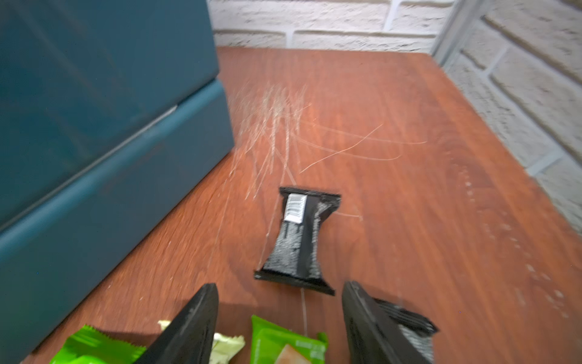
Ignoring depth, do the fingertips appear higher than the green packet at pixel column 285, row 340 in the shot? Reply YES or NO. YES
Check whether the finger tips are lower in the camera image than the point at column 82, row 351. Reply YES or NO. NO
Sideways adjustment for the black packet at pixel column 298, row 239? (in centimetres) 0.9 cm right
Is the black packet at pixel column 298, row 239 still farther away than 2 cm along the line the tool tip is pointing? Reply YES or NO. YES
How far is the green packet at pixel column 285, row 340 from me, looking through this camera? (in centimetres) approx. 11.4 cm
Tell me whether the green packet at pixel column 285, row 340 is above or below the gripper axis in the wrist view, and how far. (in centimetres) 3.8 cm down
